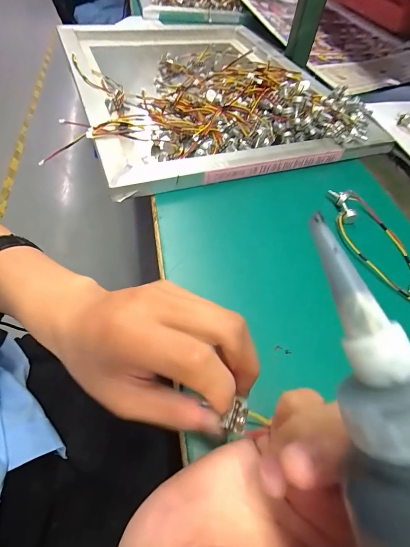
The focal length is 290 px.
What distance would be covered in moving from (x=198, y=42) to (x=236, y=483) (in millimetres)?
798

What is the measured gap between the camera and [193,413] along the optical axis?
6.33 inches

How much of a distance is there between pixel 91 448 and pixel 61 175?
70.56 inches

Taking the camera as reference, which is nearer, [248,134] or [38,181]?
[248,134]

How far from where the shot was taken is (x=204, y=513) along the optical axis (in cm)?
11.6

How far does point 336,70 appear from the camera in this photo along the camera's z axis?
2.137 feet

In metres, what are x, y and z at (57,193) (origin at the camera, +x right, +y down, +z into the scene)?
(-0.924, -0.500, 1.822)

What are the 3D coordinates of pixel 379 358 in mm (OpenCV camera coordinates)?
(42, 20, 69)

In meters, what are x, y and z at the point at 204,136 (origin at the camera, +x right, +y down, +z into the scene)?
(-0.001, -0.176, 0.374)

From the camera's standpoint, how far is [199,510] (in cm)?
11.7

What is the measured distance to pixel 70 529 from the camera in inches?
11.25

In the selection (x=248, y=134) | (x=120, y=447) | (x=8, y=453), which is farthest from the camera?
(x=248, y=134)

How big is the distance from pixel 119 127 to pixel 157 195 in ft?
0.367

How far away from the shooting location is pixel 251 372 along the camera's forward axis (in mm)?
157

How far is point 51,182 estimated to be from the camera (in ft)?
5.744

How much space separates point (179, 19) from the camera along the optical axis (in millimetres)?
712

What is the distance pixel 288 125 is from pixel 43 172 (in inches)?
69.49

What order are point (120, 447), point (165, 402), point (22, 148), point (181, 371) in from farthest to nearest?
1. point (22, 148)
2. point (120, 447)
3. point (165, 402)
4. point (181, 371)

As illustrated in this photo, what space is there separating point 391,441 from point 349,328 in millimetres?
25

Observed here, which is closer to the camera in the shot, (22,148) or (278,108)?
(278,108)

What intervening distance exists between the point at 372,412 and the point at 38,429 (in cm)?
29.9

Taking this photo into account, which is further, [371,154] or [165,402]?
[371,154]

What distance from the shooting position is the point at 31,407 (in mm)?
277
